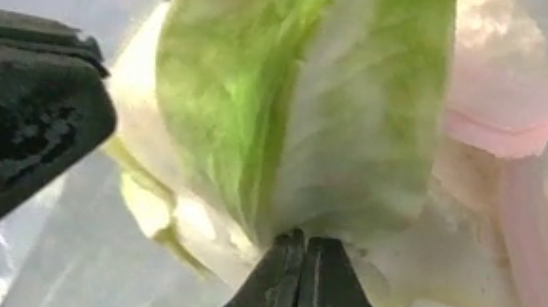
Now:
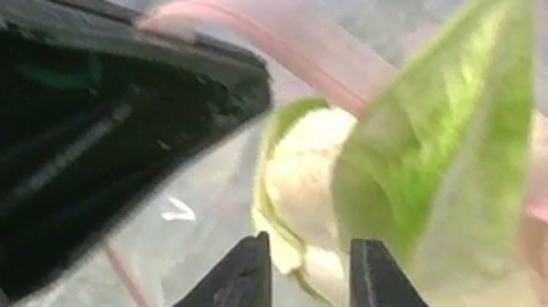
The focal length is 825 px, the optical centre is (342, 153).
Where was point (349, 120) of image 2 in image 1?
moved
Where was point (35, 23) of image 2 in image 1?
moved
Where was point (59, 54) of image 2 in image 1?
moved
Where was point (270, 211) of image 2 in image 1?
moved
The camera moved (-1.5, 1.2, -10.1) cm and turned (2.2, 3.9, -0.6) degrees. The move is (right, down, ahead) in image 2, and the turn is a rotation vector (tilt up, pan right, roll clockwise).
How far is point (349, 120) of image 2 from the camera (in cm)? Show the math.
Same point in image 1: it moved, so can't triangulate
Estimated depth ≈ 22.3 cm
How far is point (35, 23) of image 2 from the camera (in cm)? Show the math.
Same point in image 1: it moved, so can't triangulate
Estimated depth ≈ 14.7 cm
